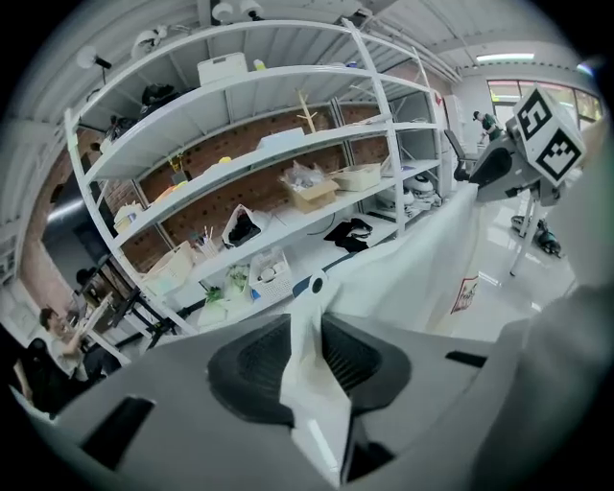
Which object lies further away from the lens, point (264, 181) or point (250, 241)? Probably point (264, 181).
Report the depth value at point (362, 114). 129.6 cm or so.
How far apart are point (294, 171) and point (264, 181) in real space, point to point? Around 49.1 cm, point to point.
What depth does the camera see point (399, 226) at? I'd say 120.0 cm.
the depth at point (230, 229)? Point (230, 229) sits about 80.7 cm away.
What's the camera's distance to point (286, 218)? 92.9 cm, roughly.
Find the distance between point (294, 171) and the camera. It's 86.1 cm away.
